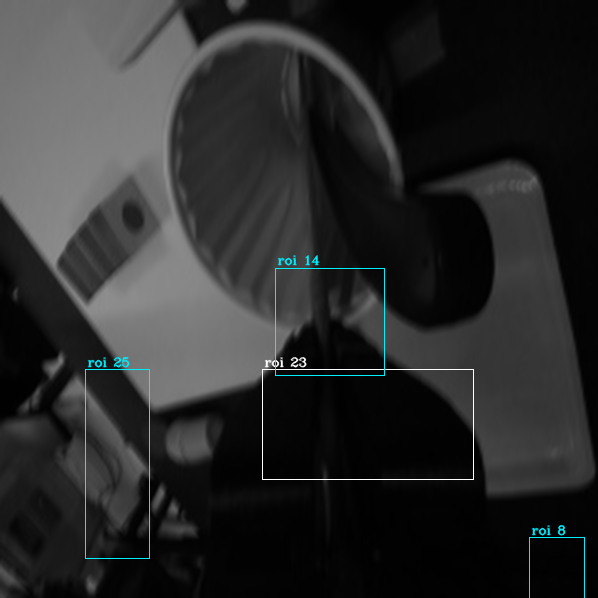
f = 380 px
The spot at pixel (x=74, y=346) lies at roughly 460 mm from the camera.
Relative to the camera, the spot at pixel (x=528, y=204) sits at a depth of 208 mm.
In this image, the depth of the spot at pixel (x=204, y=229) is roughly 189 mm.
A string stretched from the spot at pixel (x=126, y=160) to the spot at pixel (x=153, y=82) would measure 60 mm.
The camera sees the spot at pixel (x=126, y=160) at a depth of 291 mm.
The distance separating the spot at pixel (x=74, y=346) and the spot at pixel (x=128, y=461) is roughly 1262 mm.
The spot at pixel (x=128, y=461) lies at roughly 1559 mm from the camera.
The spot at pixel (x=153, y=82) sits 252 mm from the camera.
